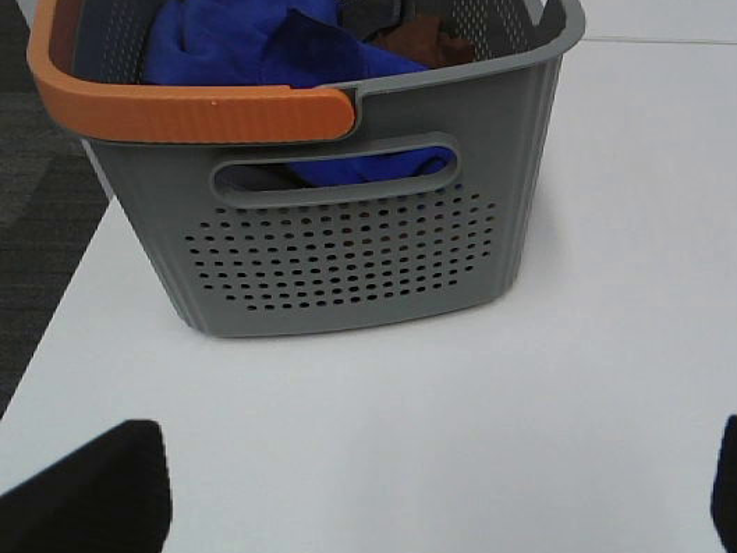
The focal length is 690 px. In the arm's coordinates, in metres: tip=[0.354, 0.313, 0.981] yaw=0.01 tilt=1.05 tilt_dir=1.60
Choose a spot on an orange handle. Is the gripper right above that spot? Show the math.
Orange handle: at (183, 116)
Going straight down, the gripper lands: below the image
Error right in the image ≈ -0.111 m
Error up in the image ≈ 0.192 m
Image right, in the arm's axes = (cos(yaw), sin(yaw)) = (cos(0.01), sin(0.01)) = (1.000, 0.010)
Image up, in the arm's axes = (-sin(yaw), cos(yaw)) = (-0.010, 1.000)
Move = error right × image right + error up × image up = -0.111 × (1.000, 0.010) + 0.192 × (-0.010, 1.000) = (-0.113, 0.191) m
Goal = tip + move = (0.354, 0.313) + (-0.113, 0.191) = (0.241, 0.504) m
Distance to move = √((-0.113)² + 0.191²) = 0.222 m
Lined up (within 0.02 m)? 0.222 ≥ 0.02, so no
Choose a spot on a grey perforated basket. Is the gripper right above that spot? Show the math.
Grey perforated basket: at (350, 255)
Going straight down, the gripper lands: below the image
Error right in the image ≈ -0.054 m
Error up in the image ≈ 0.211 m
Image right, in the arm's axes = (cos(yaw), sin(yaw)) = (cos(0.01), sin(0.01)) = (1.000, 0.010)
Image up, in the arm's axes = (-sin(yaw), cos(yaw)) = (-0.010, 1.000)
Move = error right × image right + error up × image up = -0.054 × (1.000, 0.010) + 0.211 × (-0.010, 1.000) = (-0.056, 0.210) m
Goal = tip + move = (0.354, 0.313) + (-0.056, 0.210) = (0.298, 0.523) m
Distance to move = √((-0.056)² + 0.210²) = 0.217 m
Lined up (within 0.02 m)? 0.217 ≥ 0.02, so no
